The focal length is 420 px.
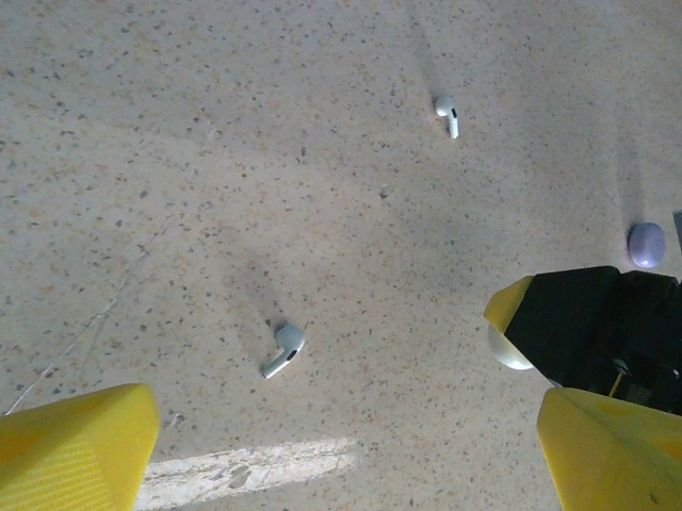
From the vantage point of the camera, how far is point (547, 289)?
0.20m

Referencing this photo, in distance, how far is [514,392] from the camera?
35.5 cm

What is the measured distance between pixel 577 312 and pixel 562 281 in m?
0.02

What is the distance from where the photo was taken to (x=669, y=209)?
507 millimetres

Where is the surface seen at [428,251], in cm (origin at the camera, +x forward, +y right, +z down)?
(30.7, 6.5, -0.2)

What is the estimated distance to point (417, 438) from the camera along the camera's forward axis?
301 mm

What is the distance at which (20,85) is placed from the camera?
0.606 ft

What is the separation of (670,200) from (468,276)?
36.8cm

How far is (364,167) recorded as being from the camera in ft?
0.91

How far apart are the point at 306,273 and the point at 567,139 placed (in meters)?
0.30

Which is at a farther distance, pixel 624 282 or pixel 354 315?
pixel 354 315

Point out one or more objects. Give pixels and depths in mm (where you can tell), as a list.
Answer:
- white earbud (288, 352): 237 mm
- charging case (509, 353)

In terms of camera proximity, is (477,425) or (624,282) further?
(477,425)

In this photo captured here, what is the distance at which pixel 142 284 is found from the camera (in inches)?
8.25

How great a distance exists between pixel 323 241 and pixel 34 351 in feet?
0.52

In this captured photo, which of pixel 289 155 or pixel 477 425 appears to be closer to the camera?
pixel 289 155

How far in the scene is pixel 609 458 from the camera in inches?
2.91

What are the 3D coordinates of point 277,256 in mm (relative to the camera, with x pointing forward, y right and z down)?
(247, -38, 1)
